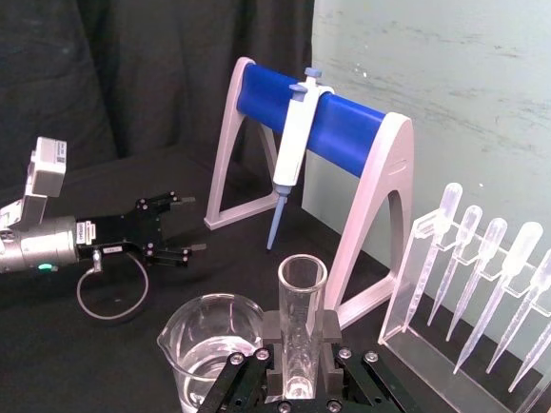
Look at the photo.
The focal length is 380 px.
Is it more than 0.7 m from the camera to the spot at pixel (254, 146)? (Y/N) Y
